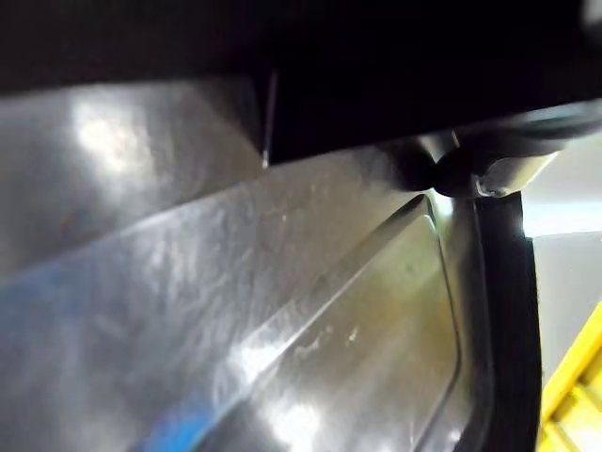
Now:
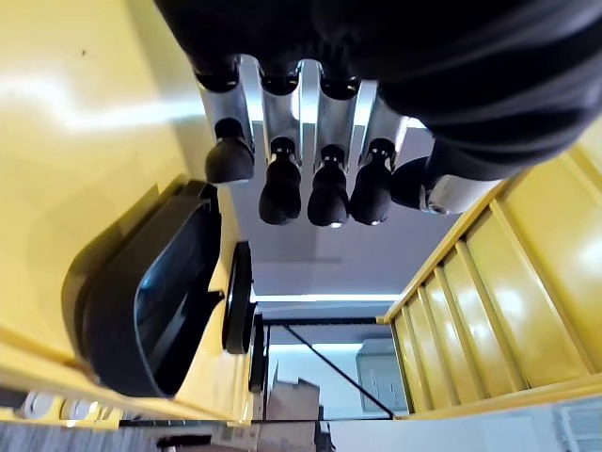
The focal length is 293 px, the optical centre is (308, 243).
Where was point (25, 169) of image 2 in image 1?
out of view
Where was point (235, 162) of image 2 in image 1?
moved
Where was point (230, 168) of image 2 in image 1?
moved
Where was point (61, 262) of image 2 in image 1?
out of view
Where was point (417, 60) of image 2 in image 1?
on the gripper
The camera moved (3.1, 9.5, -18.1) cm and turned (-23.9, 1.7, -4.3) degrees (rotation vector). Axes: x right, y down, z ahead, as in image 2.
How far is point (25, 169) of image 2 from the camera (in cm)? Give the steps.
In image 1: out of view, so can't triangulate
Depth by eye ≈ 15.8 cm
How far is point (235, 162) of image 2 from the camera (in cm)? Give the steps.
In image 1: it moved, so can't triangulate
Depth by eye ≈ 11.8 cm
